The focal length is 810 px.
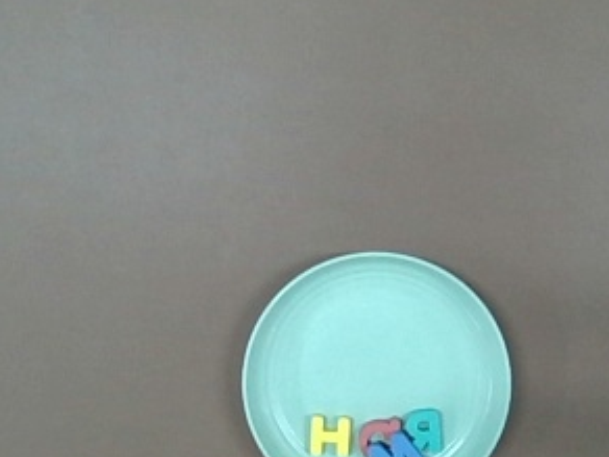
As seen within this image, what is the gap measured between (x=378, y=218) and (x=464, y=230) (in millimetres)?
66

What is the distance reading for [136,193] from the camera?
626 mm

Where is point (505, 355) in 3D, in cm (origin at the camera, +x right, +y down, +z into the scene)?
(14.9, 9.4, 58.3)

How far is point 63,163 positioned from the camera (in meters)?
0.629

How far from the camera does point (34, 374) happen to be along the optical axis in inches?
25.09

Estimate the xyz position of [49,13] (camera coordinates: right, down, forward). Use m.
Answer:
(-0.187, -0.157, 0.626)

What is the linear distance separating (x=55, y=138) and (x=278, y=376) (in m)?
0.245

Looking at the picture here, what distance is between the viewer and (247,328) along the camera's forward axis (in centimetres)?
62.3

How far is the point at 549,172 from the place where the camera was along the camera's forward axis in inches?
23.72

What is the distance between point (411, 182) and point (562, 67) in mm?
140

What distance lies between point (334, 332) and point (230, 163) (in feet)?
0.491

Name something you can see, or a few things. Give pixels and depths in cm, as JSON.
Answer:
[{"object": "mint plate", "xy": [363, 326], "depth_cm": 61.2}]

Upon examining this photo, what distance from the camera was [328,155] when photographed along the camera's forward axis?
2.016 ft

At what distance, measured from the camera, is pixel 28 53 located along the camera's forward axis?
0.628 m

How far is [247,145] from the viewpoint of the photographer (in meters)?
0.619
